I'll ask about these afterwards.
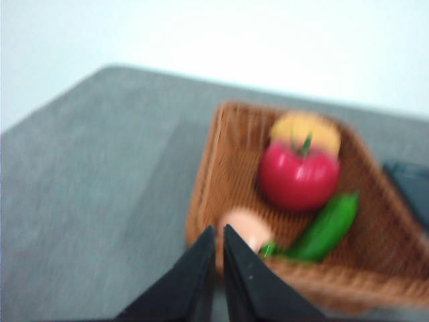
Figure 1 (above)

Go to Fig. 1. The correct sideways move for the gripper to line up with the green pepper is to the right.
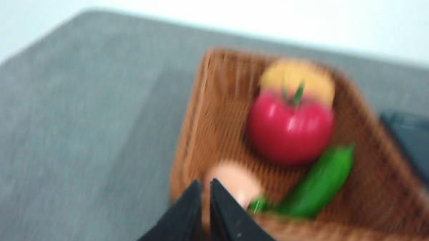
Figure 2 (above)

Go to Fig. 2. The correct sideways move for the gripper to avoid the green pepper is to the left.
